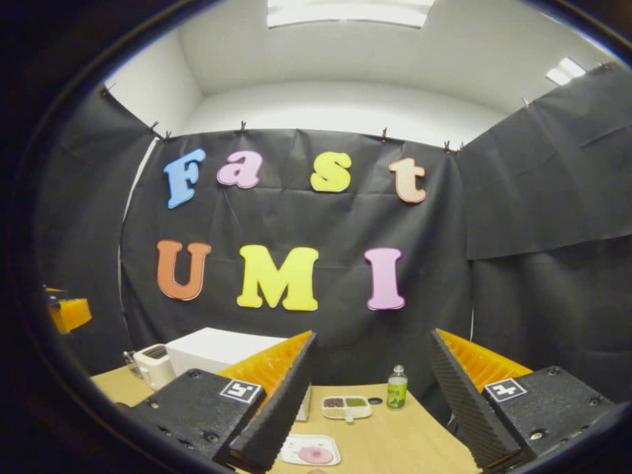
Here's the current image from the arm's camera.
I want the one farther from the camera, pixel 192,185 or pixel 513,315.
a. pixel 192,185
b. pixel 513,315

a

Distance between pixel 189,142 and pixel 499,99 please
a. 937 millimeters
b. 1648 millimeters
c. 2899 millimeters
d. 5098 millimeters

c

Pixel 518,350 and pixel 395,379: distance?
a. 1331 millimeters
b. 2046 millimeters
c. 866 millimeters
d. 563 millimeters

d

